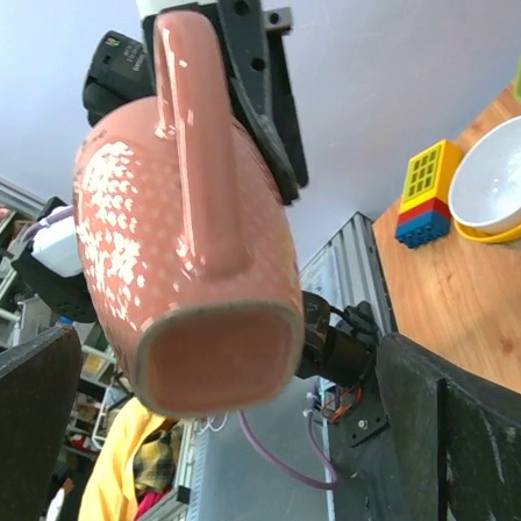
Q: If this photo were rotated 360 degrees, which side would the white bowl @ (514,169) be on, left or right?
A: right
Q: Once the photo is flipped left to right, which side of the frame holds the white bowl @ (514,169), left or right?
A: left
